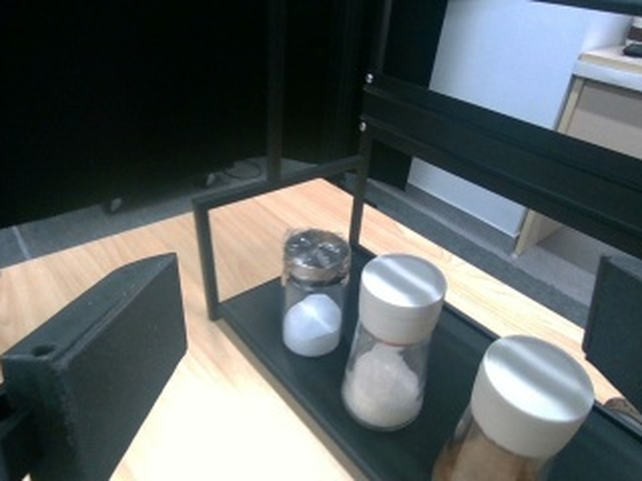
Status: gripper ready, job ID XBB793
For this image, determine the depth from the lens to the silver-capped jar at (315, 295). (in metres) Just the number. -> 0.363
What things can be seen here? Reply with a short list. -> Three glass jars, a black rack, gripper jaws, a table
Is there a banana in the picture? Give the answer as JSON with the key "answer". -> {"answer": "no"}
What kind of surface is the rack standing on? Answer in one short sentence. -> It stands on a light wood-grain surface.
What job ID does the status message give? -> XBB793
